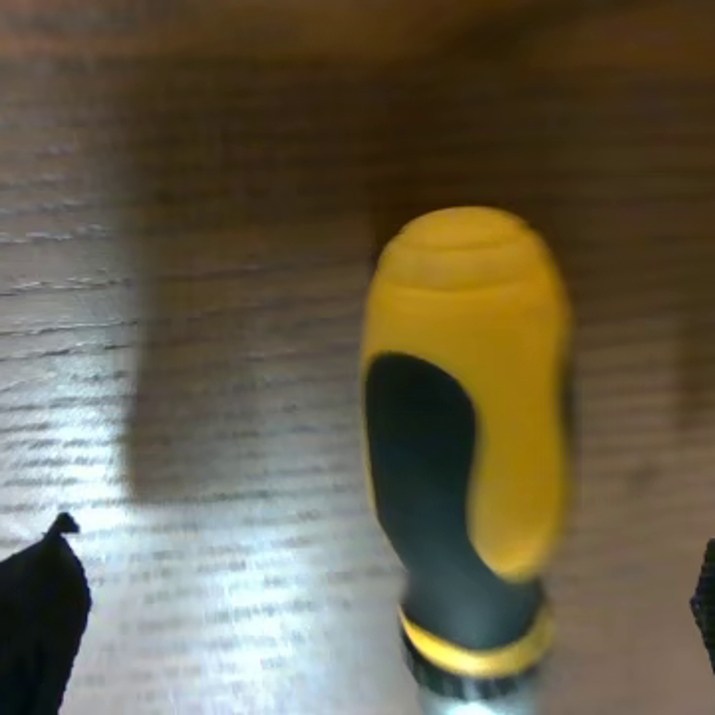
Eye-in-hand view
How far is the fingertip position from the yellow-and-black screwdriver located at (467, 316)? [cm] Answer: The fingertips are 4.5 cm from the yellow-and-black screwdriver located at (467, 316).
